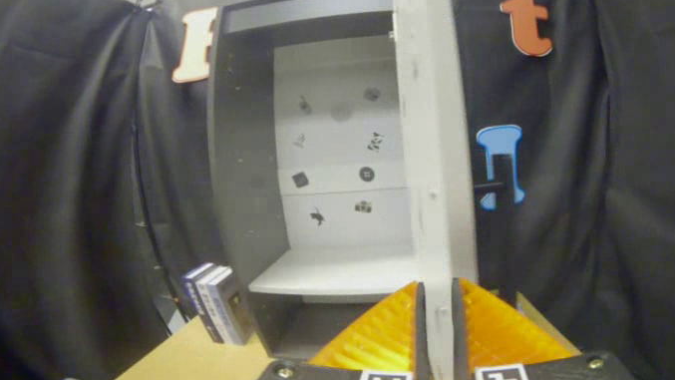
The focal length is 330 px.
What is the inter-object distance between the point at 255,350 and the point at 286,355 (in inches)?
10.67

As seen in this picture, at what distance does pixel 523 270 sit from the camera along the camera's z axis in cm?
97.5

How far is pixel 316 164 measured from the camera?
2.845 ft

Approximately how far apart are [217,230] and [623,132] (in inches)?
58.52

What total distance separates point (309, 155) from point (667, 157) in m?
1.071

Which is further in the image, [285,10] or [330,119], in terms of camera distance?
[330,119]

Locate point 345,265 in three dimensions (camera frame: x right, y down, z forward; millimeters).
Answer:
(11, 192, 711)

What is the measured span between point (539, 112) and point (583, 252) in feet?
2.087

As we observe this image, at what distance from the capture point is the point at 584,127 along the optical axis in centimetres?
84.7

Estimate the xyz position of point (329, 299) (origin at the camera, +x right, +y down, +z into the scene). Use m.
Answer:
(-0.040, 0.359, 0.900)

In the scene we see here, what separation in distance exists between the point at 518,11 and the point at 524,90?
33.6cm

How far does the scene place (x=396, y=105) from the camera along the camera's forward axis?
0.815 metres

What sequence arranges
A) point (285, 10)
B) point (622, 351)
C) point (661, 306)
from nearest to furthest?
point (285, 10)
point (661, 306)
point (622, 351)

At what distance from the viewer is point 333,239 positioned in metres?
0.883

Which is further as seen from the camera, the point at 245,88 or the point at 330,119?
the point at 330,119

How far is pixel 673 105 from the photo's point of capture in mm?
533

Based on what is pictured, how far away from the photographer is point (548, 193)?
90.9 cm

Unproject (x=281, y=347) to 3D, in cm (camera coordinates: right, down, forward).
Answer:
(-16.0, 42.1, 68.4)

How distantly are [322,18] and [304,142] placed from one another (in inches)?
16.22

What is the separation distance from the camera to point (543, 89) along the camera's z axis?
0.865 meters

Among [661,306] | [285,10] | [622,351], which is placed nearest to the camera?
[285,10]

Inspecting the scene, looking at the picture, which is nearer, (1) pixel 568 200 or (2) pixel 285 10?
(2) pixel 285 10

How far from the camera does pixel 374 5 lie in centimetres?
47.6
